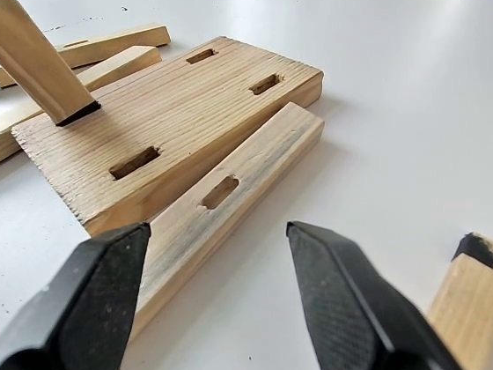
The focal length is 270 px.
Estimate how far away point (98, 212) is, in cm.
13.7
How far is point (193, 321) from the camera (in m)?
0.13
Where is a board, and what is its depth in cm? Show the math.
Pixel: (169, 121)
Opposite edges: (53, 185), (316, 69)
Apparent size = √((316 − 53)² + (185 − 69)²) = 287 px
True size ≈ 20.6 cm
Depth = focal length × true size / apparent size = 270 × 20.6 / 287 = 19.4 cm
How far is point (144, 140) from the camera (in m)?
0.17
